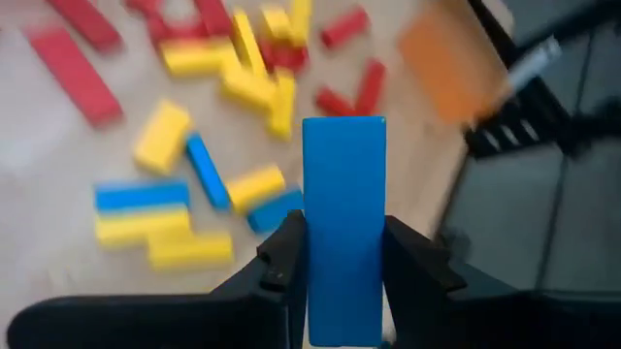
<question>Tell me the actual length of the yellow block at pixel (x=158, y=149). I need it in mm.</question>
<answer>64mm</answer>
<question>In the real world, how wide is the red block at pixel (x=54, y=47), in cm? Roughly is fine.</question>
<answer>3cm</answer>
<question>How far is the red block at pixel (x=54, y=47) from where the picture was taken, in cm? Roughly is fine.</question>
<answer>27cm</answer>
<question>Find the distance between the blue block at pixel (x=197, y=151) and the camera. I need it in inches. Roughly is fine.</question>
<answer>12in</answer>
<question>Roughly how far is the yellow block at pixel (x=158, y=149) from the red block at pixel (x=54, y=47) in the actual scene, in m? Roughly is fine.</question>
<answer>0.12m</answer>
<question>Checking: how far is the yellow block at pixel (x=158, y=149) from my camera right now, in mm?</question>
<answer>286mm</answer>
